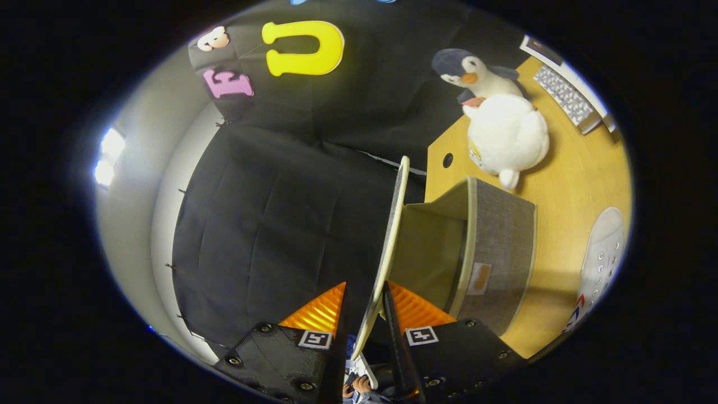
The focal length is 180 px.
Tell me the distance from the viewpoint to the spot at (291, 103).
It's about 27.5 in away.
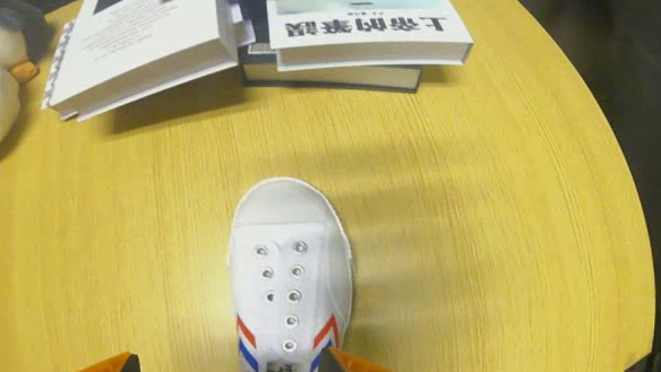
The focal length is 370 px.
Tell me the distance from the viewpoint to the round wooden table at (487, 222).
It's about 11.2 in away.
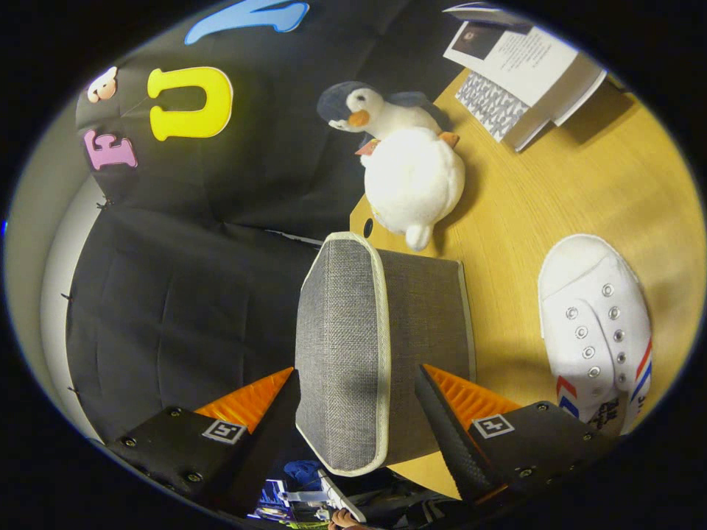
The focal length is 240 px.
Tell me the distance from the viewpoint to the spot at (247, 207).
It's about 35.6 in away.
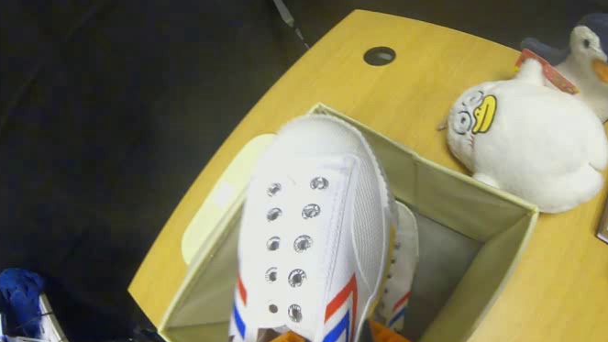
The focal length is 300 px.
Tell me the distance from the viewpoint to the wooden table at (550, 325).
It's about 8.3 in away.
